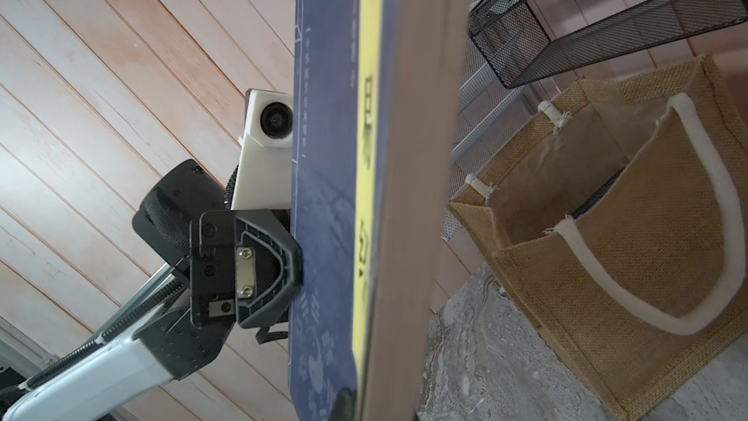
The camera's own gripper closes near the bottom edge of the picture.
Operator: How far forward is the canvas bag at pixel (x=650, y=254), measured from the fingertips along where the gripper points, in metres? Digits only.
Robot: 0.216
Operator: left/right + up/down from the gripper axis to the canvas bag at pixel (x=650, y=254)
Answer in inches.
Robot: right: 10.2, down: 3.7
